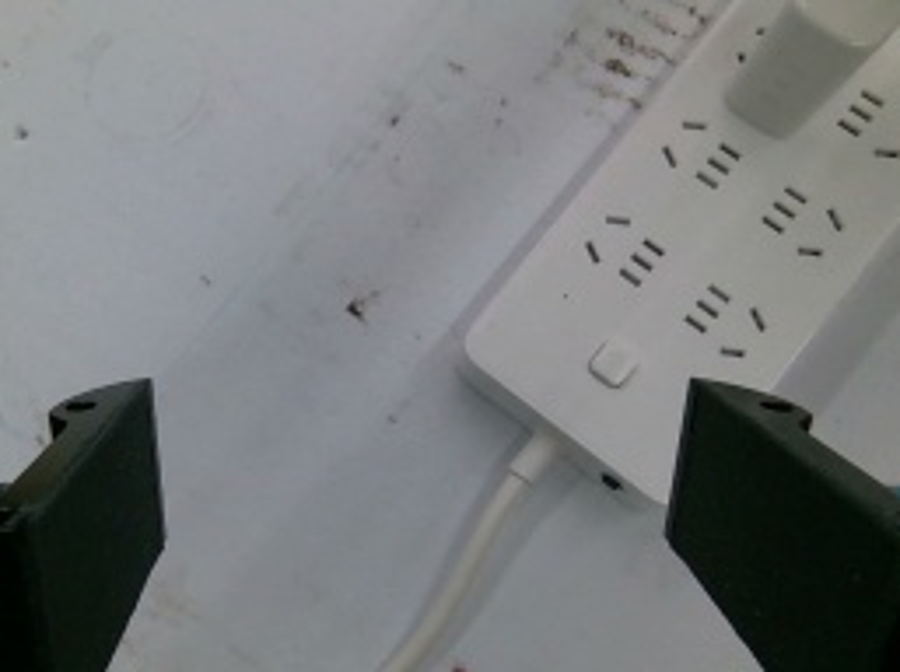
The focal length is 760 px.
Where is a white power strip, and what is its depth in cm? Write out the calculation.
Position in the image: (691, 274)
Edge pixels: (655, 103), (864, 278)
Size in pixels = sqrt((864 - 655)^2 + (278 - 103)^2) = 273 px
Real size: about 8.7 cm
Distance = focal length * real size / size in pixels = 760 * 8.7 / 273 = 24.2 cm
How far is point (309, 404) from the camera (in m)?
0.276
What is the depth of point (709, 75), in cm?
25.2
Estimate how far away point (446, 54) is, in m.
0.292
